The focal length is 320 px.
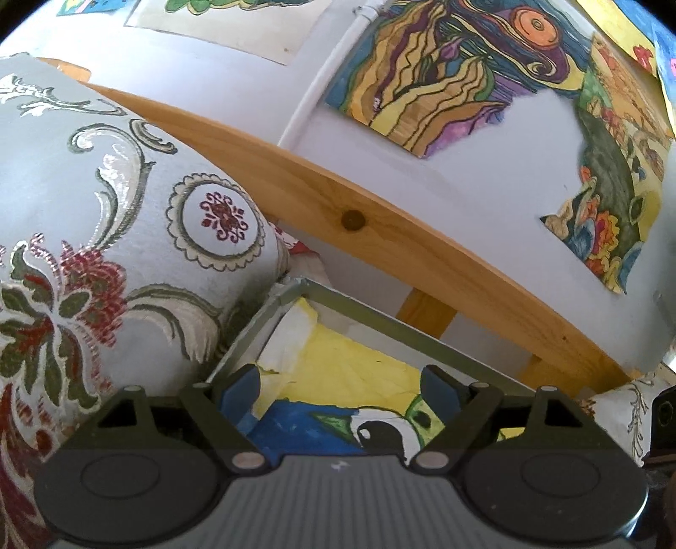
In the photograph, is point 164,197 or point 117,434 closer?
point 117,434

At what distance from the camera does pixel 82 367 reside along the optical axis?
0.082 meters

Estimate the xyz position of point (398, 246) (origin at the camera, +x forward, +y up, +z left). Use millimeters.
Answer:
(271, 41, -51)

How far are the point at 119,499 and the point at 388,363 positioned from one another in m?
0.202

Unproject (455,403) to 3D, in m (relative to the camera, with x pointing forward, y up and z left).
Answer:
(0.108, -0.042, -0.043)

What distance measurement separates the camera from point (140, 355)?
4.15 inches

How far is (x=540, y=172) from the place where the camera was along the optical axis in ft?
1.023

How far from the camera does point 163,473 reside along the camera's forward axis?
5.0 centimetres

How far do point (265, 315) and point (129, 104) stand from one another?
0.837 feet

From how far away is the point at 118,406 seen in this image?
75 mm

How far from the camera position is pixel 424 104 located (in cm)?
28.7

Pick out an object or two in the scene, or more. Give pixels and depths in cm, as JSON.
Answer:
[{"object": "pine rail", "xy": [380, 228], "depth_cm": 26.5}, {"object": "brocade cushion", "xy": [127, 237], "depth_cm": 11.5}]

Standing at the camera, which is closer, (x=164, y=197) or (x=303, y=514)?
(x=303, y=514)

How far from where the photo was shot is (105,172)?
0.366 ft

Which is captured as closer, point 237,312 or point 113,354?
point 113,354

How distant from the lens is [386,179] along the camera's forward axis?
31.7 cm

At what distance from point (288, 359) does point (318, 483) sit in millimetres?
140
